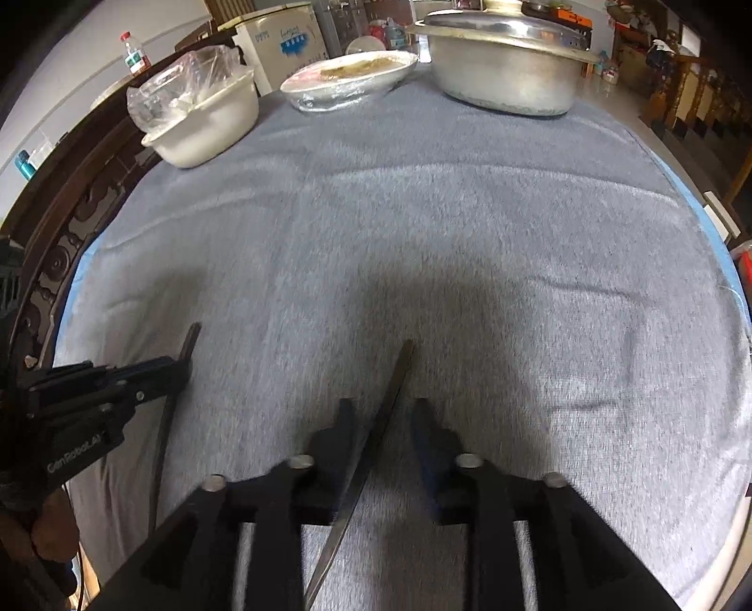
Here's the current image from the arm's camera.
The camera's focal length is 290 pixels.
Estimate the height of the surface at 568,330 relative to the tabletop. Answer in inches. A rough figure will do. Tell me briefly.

It's 0 inches up.

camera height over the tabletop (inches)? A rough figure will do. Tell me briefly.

The camera is at 5 inches.

